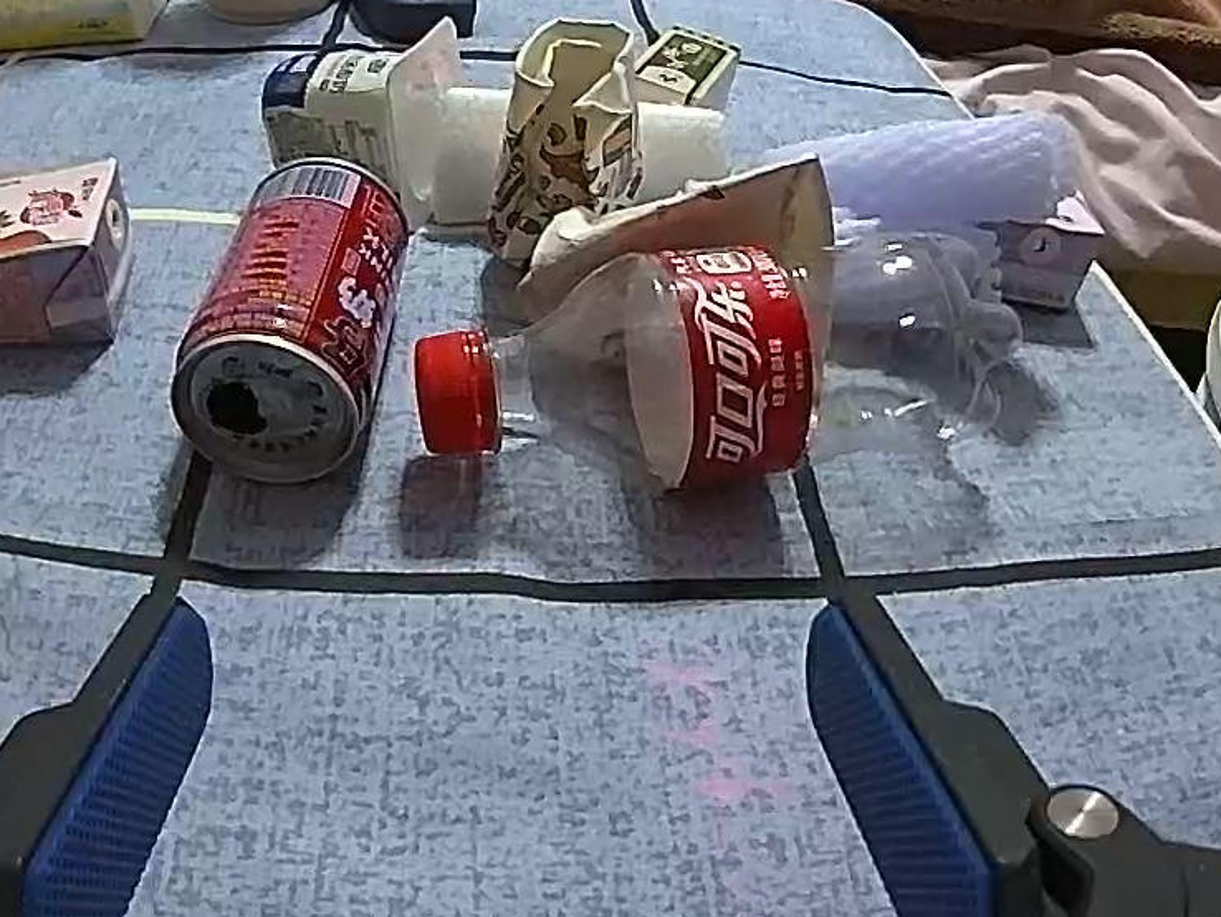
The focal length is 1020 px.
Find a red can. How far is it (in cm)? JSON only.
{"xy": [283, 348], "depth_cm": 23.2}
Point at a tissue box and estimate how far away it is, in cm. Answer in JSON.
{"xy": [17, 259], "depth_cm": 27.1}
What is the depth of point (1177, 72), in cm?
72.0
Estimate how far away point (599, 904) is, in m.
0.17
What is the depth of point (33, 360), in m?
0.28
